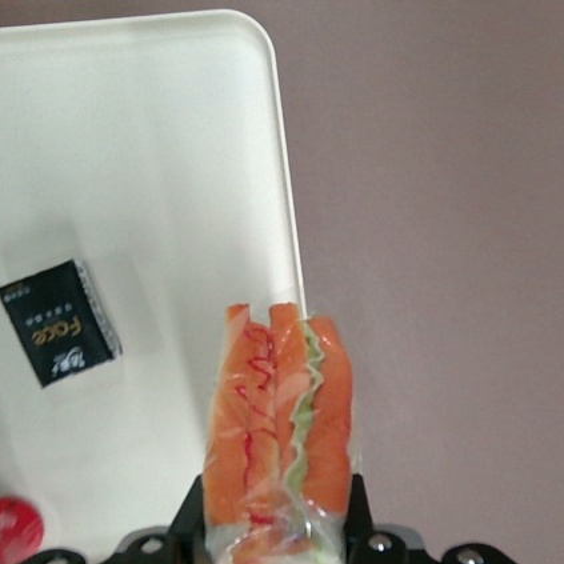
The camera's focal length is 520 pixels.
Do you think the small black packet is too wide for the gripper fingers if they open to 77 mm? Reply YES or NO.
NO.

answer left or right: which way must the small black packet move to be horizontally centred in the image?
Right.

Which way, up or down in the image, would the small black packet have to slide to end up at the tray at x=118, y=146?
Up.

